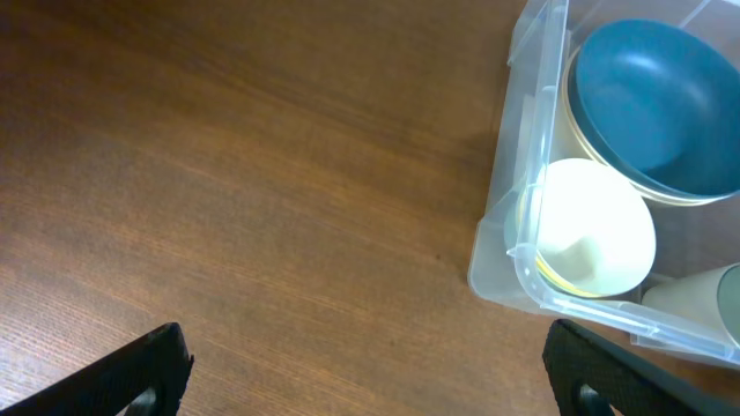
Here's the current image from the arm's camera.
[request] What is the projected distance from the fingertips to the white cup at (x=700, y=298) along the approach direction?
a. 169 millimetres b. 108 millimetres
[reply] a
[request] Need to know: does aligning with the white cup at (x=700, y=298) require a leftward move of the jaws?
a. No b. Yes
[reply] a
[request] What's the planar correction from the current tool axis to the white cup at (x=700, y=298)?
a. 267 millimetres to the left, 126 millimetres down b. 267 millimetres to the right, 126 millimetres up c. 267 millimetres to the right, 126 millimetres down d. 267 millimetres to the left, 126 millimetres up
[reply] c
